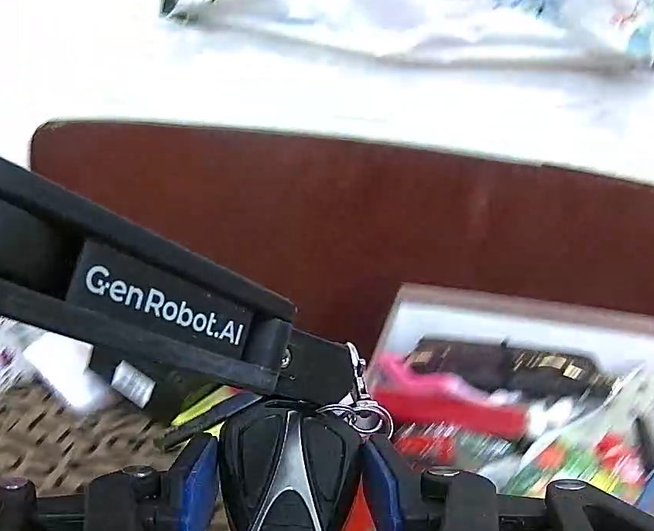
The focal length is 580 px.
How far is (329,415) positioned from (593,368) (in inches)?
12.70

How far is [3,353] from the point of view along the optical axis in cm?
49.5

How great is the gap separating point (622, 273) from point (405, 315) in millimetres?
190

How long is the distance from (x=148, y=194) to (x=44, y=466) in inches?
10.49

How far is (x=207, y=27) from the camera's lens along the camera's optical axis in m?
0.494

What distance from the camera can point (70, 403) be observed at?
45.7 cm

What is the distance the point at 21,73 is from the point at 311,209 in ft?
1.176

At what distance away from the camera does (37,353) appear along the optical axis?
0.486m

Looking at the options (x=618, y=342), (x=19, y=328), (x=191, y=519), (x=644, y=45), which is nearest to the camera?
(x=191, y=519)

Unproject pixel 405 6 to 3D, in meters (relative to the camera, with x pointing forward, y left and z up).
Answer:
(0.429, -0.065, 0.208)

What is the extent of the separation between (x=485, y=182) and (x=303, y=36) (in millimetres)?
195

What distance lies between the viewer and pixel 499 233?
45.9 centimetres

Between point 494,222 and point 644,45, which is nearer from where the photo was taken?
point 644,45

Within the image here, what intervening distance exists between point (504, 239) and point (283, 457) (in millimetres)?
380

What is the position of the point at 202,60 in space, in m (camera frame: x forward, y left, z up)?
(0.503, 0.112, 0.191)

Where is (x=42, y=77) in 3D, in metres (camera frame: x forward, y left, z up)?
(0.537, 0.296, 0.205)

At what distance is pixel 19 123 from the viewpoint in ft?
1.816

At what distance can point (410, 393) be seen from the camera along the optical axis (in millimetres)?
353

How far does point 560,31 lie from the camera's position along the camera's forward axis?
41.4 cm

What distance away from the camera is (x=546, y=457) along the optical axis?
27.9cm

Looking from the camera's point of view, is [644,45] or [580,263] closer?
[644,45]

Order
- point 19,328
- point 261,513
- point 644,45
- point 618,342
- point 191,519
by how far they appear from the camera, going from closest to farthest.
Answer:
point 191,519
point 261,513
point 644,45
point 618,342
point 19,328

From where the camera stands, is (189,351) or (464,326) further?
(464,326)
